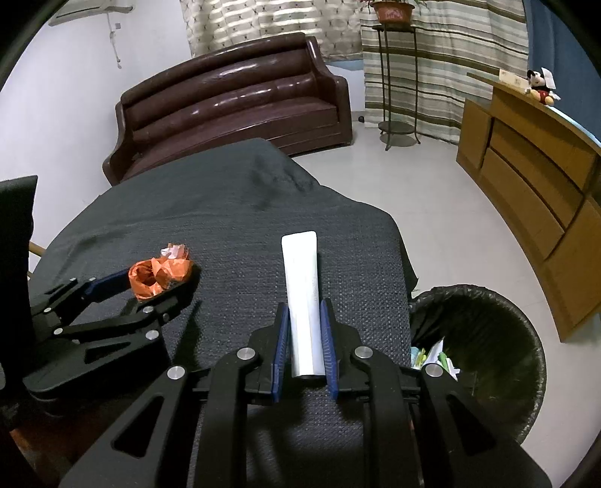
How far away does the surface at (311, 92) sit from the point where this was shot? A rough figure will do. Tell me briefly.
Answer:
Roughly 1550 millimeters.
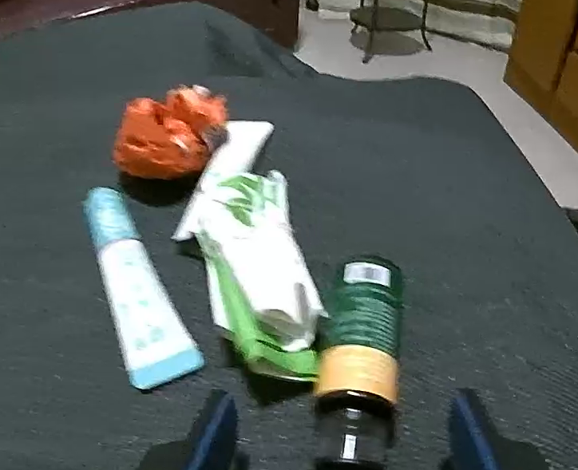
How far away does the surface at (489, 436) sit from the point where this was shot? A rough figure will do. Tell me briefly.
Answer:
Roughly 87 millimeters.
